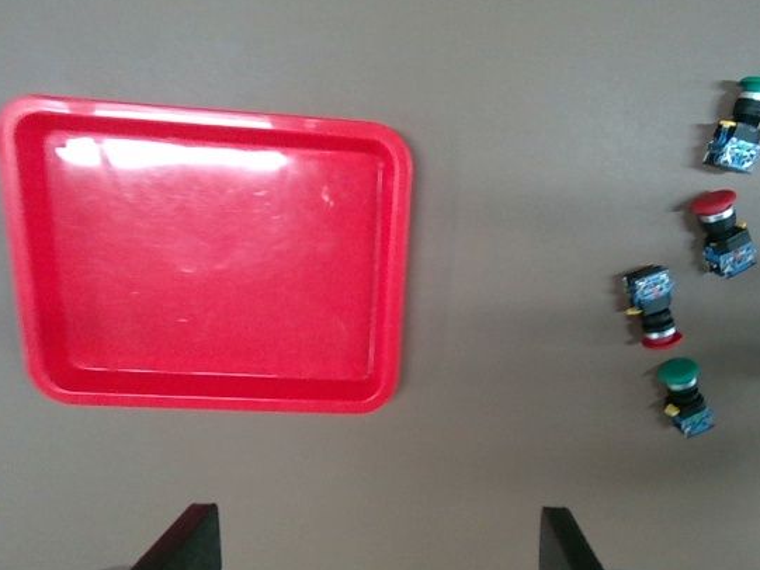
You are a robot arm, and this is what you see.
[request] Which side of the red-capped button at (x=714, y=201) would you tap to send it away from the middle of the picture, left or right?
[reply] left
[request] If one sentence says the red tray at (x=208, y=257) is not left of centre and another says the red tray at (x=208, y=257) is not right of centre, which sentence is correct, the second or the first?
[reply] the second
